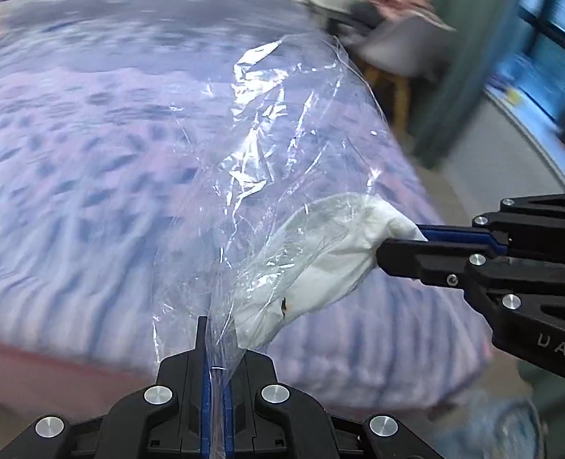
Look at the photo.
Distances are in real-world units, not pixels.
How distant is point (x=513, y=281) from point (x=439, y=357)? About 466 millimetres
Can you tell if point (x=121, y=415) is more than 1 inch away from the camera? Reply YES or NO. YES
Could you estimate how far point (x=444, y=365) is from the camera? About 502 millimetres
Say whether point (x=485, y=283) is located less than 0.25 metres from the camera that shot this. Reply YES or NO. YES
